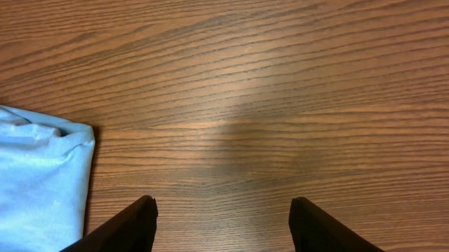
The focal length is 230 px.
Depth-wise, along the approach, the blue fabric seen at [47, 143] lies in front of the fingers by 16.6 cm.
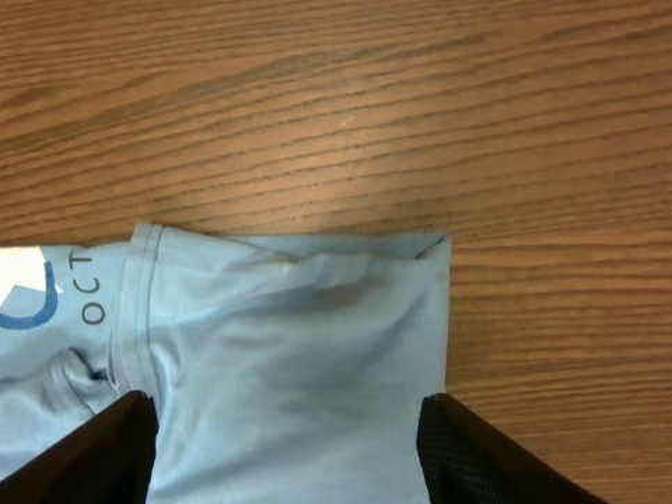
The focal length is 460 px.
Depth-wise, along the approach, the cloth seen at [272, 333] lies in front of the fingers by 15.7 cm.
